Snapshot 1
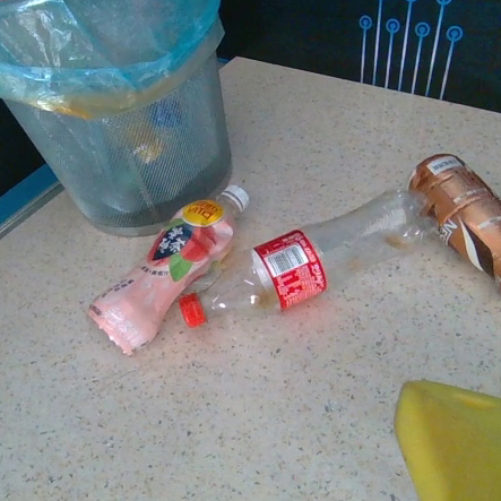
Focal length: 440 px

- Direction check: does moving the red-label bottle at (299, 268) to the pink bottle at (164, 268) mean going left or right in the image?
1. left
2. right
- 1
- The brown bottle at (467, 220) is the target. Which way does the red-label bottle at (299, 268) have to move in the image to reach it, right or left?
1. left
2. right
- 2
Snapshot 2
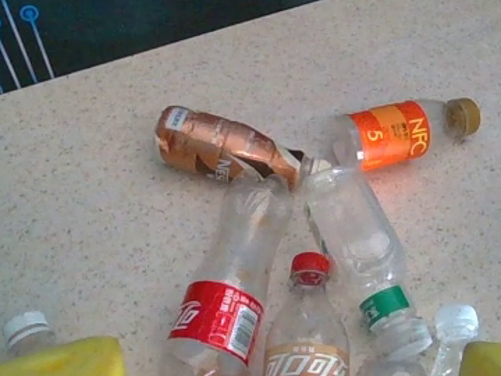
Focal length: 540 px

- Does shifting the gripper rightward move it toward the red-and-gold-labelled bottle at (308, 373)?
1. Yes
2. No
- 1
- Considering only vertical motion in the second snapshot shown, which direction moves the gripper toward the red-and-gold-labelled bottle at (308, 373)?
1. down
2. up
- 1
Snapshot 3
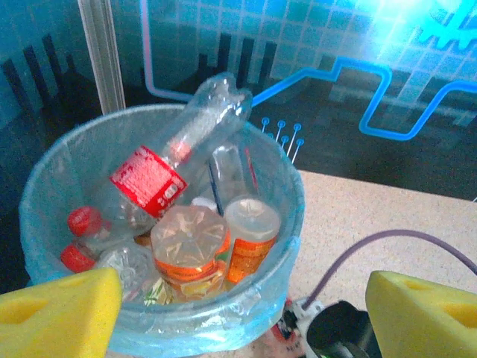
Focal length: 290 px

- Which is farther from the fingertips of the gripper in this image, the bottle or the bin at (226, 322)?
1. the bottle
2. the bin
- 1
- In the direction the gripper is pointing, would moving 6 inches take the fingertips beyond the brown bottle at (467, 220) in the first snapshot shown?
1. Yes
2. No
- 2
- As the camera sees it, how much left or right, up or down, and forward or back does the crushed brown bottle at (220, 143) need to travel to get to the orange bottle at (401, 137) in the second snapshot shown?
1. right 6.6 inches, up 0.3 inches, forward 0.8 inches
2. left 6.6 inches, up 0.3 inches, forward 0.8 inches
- 1
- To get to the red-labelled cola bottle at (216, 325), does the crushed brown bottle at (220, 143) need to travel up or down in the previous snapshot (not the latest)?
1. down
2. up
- 1
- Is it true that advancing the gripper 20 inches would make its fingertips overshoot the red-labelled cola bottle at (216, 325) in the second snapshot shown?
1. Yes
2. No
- 1
